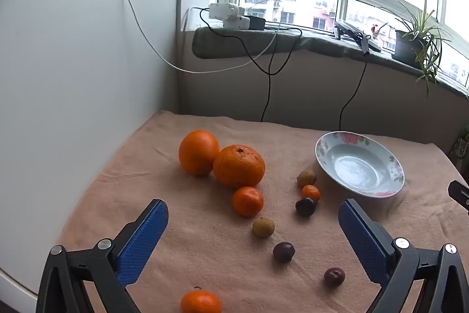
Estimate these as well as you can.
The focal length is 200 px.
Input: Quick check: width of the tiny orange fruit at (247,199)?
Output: Around 3.9 cm across.
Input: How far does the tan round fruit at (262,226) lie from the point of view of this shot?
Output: That's 21.7 cm.
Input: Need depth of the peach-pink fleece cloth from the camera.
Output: It's about 15.0 cm away.
